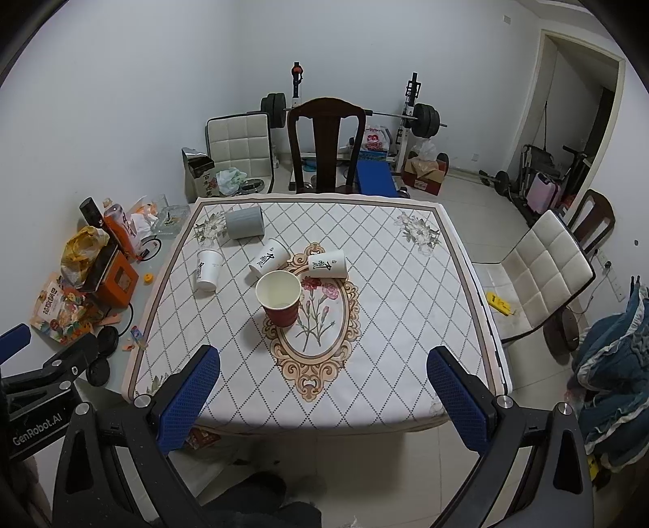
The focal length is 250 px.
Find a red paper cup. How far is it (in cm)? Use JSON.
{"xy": [278, 290], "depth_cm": 48.1}
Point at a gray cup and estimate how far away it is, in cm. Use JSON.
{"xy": [246, 222], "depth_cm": 65.2}
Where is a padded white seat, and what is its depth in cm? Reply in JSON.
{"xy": [523, 273], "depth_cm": 91.4}
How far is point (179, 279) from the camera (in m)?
0.61
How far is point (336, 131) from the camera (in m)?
1.21
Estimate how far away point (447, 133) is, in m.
2.14
